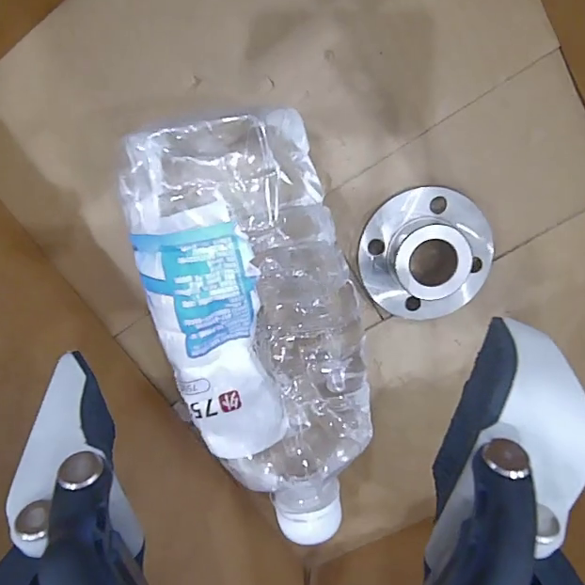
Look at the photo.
Mirror the photo across its vertical centre line. From the blue label at (209, 286), which way is the round metal flange at (426, 248) now, right or left?
=> Left
Which half of the photo, right or left, would you crop off to get rid of the round metal flange at (426, 248)?
=> Right
